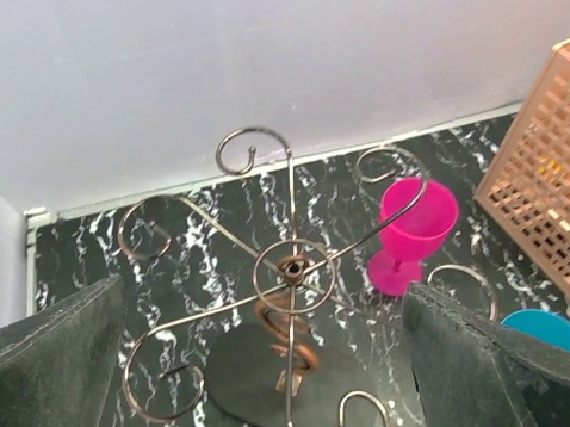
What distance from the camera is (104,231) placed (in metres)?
0.72

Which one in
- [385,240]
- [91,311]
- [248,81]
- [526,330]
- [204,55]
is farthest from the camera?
[248,81]

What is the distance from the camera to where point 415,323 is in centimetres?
13.5

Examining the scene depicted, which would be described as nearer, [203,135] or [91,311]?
[91,311]

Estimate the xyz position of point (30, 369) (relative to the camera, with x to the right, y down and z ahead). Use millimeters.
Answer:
(-50, 31, 88)

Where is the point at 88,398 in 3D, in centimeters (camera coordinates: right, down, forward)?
(-5.1, 4.8, 11.7)

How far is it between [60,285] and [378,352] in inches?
18.23

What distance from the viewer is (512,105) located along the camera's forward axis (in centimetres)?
84.0

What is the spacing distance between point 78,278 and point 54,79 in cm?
28.3

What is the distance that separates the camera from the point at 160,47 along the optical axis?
589mm

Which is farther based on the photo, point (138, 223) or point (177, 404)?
point (138, 223)

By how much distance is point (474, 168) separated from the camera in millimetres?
767

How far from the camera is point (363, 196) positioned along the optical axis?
74.3 cm

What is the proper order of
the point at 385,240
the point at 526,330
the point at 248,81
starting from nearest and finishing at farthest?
the point at 526,330 → the point at 385,240 → the point at 248,81

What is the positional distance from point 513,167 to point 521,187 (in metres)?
0.03

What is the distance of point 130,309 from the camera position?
647 mm

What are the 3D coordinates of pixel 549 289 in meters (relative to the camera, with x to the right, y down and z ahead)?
(0.363, 0.104, 0.649)

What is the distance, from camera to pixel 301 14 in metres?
0.61

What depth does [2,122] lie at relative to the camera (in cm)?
60.5

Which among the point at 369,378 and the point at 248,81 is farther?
the point at 248,81

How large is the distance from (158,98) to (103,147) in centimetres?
11.9

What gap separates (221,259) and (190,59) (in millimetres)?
281

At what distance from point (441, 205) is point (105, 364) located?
0.48 m
